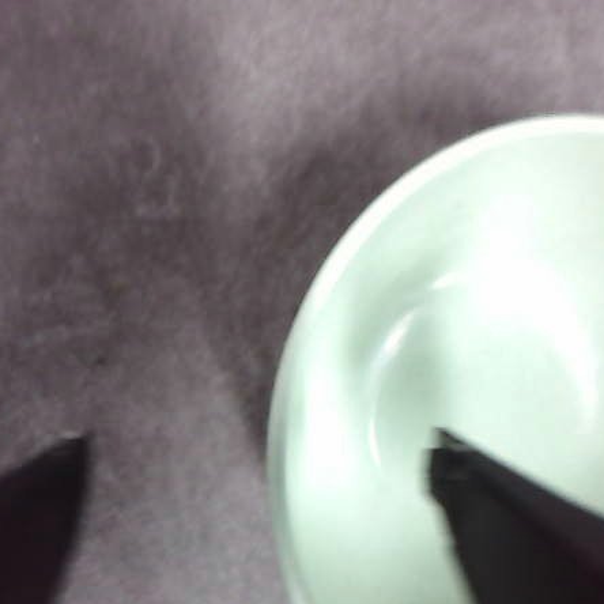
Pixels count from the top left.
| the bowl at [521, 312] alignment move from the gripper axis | Right 75 millimeters and up 13 millimeters. |
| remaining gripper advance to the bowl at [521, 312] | 53 millimeters. |
